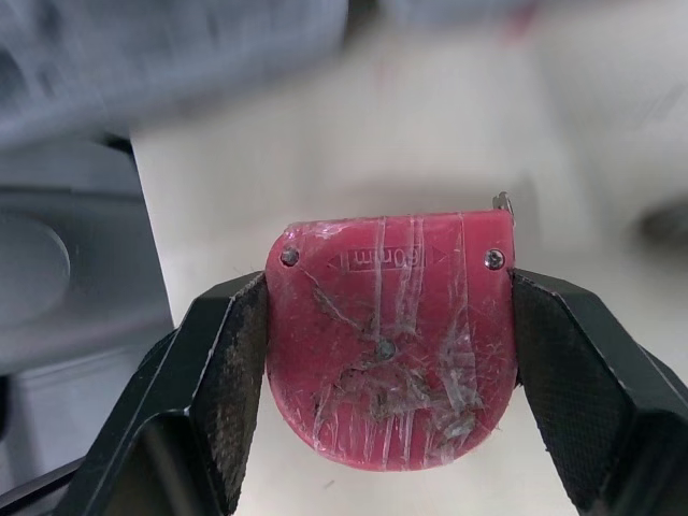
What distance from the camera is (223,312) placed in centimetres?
7.2

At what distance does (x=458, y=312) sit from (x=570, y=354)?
0.026 m

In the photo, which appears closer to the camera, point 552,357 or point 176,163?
point 552,357

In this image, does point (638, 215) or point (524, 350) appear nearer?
point (524, 350)

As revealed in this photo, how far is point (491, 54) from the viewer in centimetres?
12.5

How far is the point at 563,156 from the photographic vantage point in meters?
0.124

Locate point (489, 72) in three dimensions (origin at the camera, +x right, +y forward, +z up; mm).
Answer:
(44, 126, 56)

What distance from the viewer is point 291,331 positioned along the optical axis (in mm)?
95

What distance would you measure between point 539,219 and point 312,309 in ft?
0.243

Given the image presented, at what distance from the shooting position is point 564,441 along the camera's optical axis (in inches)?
2.82

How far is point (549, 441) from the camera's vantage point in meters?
0.076

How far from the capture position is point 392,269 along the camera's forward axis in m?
0.092

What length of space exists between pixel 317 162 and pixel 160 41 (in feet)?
0.191

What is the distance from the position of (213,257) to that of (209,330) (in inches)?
2.67

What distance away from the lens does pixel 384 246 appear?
3.66 inches

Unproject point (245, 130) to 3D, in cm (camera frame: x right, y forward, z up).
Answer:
(-3.0, 13.0, 3.9)
